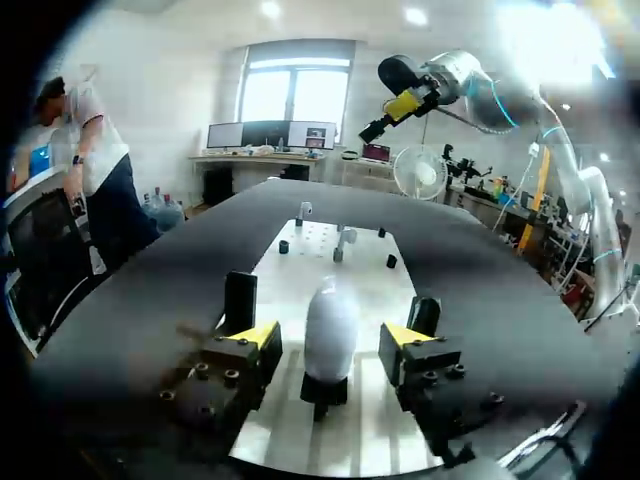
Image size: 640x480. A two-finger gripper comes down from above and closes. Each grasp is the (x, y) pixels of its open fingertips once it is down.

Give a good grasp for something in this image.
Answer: [[282, 344], [375, 356]]

